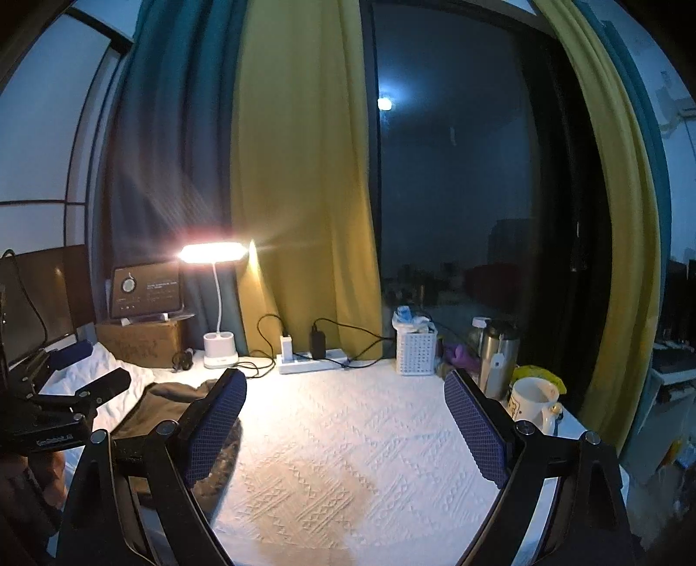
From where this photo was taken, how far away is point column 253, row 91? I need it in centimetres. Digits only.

50.4

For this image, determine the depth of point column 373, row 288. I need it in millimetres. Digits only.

671

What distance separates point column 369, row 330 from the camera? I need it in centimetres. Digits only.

72.7

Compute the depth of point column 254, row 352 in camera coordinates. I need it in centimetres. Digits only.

77.2

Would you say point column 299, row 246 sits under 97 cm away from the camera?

yes

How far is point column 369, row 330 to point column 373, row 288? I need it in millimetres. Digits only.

125

